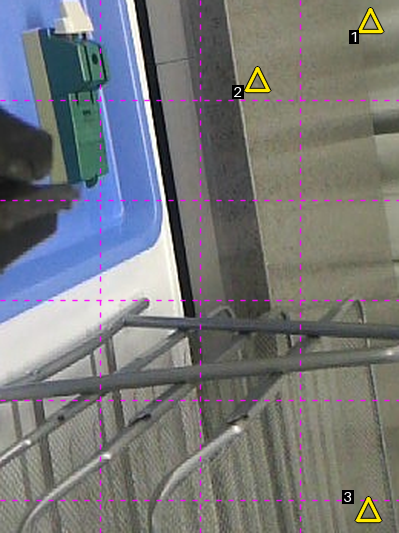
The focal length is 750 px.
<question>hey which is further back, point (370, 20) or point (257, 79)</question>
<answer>point (370, 20)</answer>
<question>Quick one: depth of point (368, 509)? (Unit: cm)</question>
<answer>68.4 cm</answer>
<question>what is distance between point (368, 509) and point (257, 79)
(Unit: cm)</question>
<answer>41.1 cm</answer>
